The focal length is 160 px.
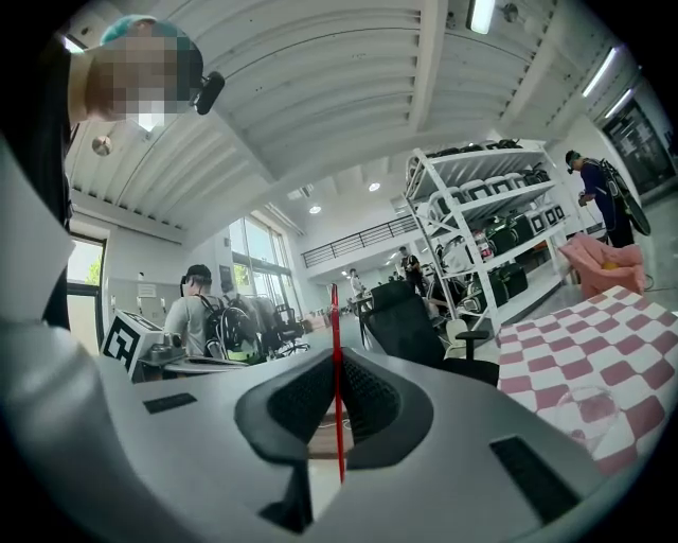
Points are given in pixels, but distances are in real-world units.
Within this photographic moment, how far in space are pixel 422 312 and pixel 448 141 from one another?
2394mm

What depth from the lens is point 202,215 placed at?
77.39 inches

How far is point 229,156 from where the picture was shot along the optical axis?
4.472ft

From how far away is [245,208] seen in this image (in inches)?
76.71

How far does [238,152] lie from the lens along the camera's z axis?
1234 mm

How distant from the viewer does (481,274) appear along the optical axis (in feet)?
2.71

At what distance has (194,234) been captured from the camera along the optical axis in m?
2.05

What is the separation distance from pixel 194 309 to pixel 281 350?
250.9cm

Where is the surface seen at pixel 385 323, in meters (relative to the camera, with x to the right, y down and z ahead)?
(0.319, 0.367, 1.043)

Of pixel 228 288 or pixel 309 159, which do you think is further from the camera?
pixel 228 288

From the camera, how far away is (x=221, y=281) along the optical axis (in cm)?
279.8

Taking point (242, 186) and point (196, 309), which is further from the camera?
point (242, 186)

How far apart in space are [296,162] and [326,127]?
1.820ft

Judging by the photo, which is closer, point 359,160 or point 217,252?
point 359,160

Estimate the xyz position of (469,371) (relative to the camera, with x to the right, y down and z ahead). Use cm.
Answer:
(81.2, 62.6, 72.5)

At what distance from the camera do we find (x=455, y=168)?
3.560ft

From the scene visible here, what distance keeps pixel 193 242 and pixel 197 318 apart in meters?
1.47
